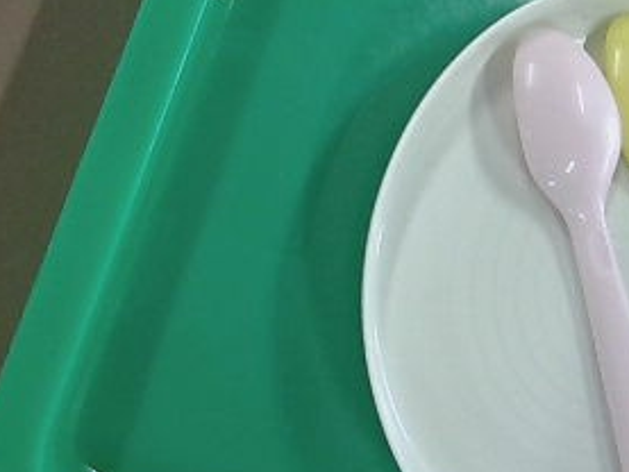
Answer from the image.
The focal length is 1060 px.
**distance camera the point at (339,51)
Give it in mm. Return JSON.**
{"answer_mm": 295}

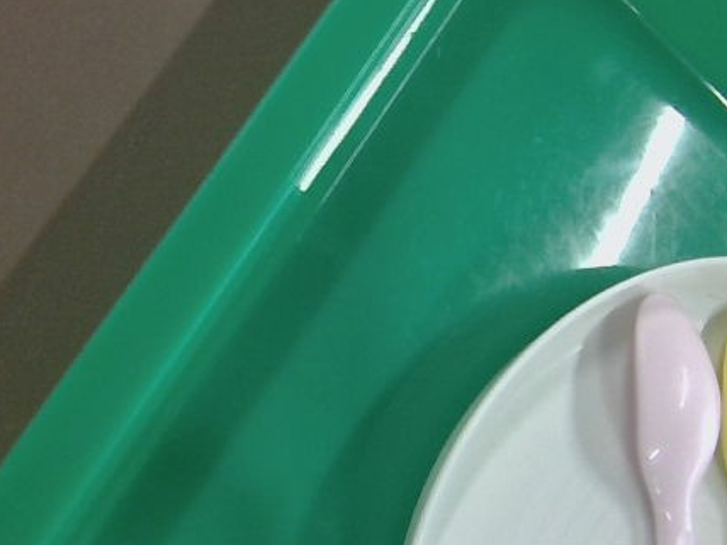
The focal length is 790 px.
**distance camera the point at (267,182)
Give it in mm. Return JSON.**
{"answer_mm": 151}

